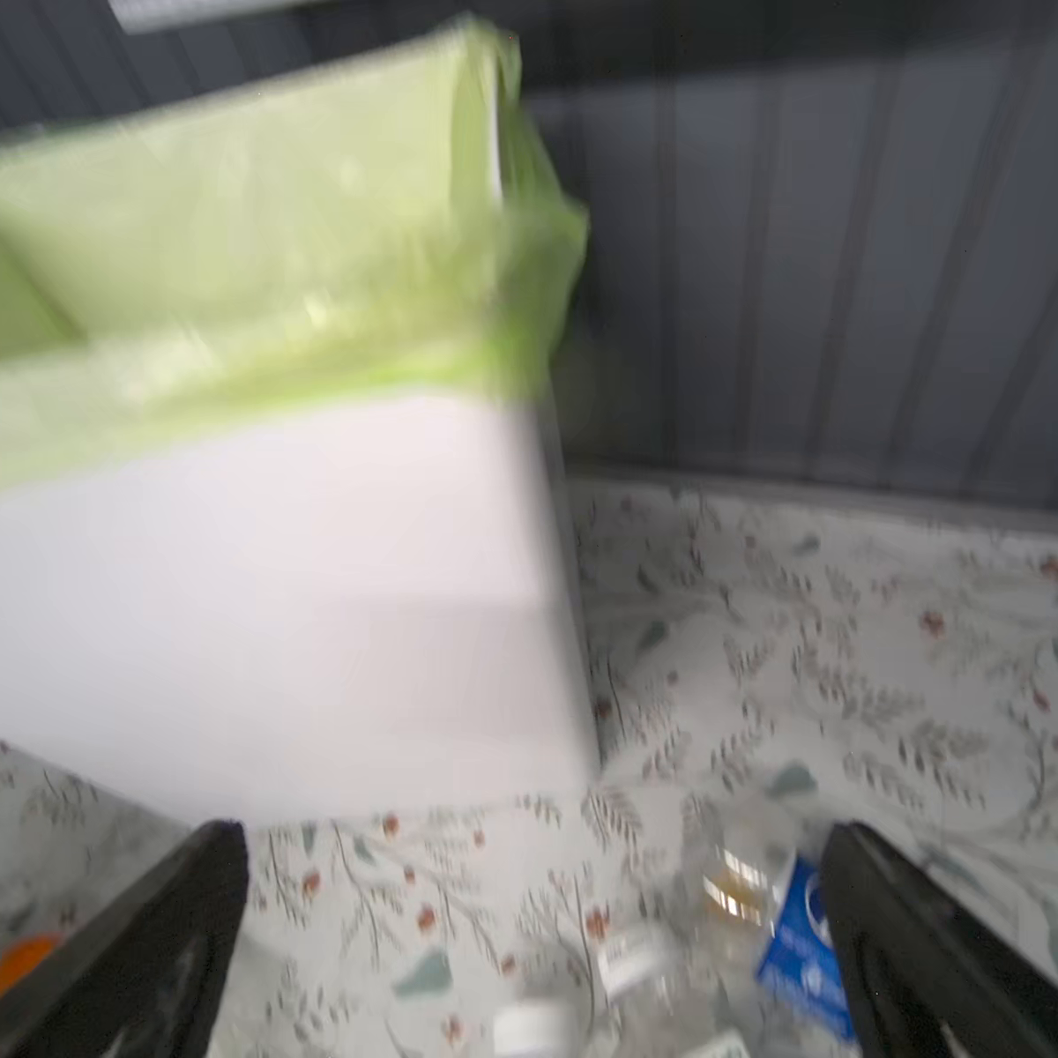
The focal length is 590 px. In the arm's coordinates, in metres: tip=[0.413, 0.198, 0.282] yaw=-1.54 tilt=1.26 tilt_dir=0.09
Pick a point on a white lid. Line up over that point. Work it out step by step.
White lid: pixel (639, 953)
Going straight down, the gripper lands at: (628, 1048)
Offset right in the picture: about 0.011 m
Offset up in the picture: about 0.028 m
Picture right, in the arm's axes = (cos(yaw), sin(yaw)) = (cos(-1.54), sin(-1.54)) = (0.031, -1.000)
Picture up, in the arm's axes = (-sin(yaw), cos(yaw)) = (1.000, 0.031)
Move = offset right * picture right + offset up * picture up = 0.011 * (0.031, -1.000) + 0.028 * (1.000, 0.031) = (0.028, -0.010) m
Goal = tip + move = (0.413, 0.198) + (0.028, -0.010) = (0.441, 0.188) m
Distance to move = sqrt(0.028^2 + (-0.010)^2) = 0.030 m
Lined up before the move (within 0.02 m)? 0.030 >= 0.02, so no
